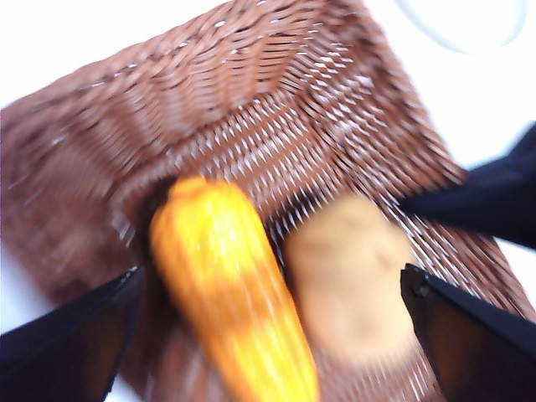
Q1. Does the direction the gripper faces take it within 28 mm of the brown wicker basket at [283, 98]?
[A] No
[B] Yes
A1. A

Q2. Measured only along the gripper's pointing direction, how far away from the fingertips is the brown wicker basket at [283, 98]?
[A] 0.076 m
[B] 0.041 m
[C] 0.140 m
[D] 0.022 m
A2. C

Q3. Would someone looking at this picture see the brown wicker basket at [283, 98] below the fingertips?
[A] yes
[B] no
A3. B

